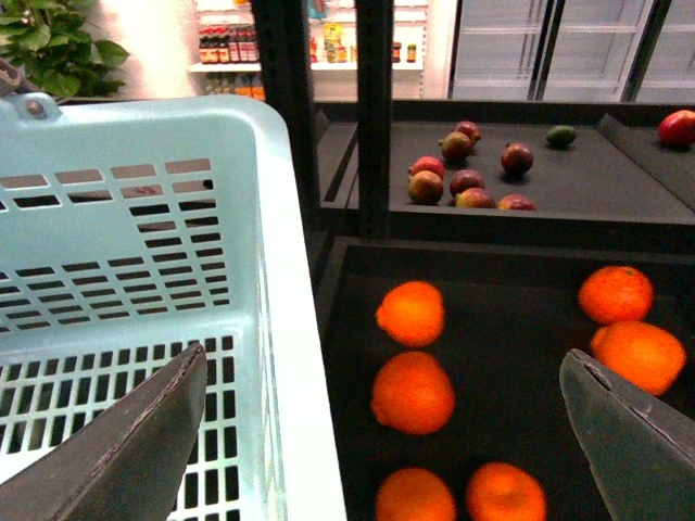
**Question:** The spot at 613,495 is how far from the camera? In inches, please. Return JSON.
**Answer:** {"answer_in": 3.3}

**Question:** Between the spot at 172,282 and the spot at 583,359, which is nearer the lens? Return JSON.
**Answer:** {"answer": "spot at 583,359"}

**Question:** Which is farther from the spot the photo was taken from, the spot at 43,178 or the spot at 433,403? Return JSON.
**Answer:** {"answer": "spot at 433,403"}

